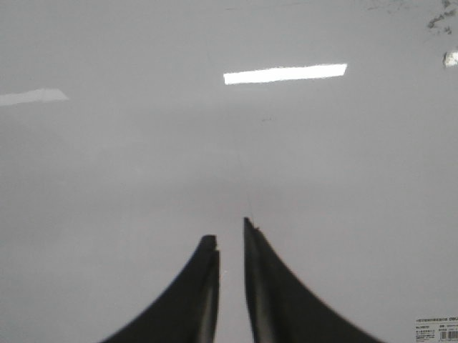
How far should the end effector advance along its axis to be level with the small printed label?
17.5 centimeters
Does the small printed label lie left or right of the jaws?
right
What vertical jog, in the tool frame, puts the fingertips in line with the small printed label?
20.6 centimeters down
